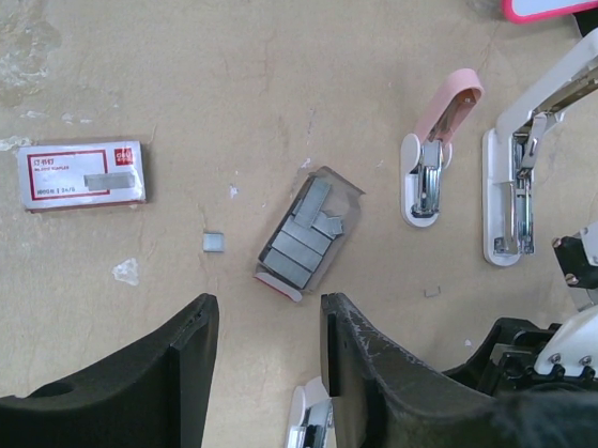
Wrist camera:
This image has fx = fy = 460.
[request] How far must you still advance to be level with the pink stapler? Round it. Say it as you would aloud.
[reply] Seventeen centimetres.
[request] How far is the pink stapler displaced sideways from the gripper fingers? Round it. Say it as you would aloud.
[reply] Right by nine centimetres.
